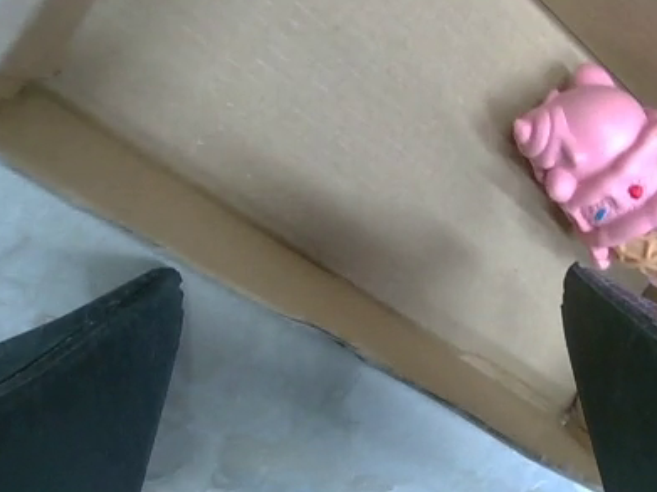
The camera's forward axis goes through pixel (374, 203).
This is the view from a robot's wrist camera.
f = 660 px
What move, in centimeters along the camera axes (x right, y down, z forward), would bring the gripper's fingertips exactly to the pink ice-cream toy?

(5.8, -2.8, 0.8)

